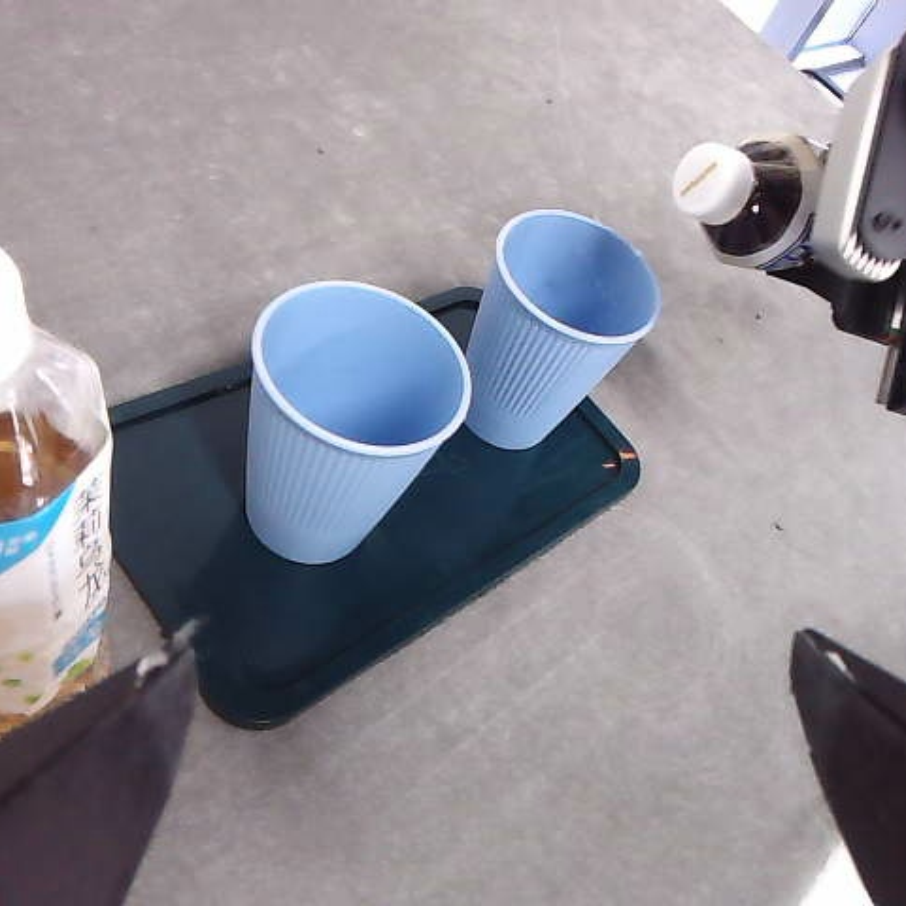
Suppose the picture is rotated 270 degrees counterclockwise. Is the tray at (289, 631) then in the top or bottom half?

top

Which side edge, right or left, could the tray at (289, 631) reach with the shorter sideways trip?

left

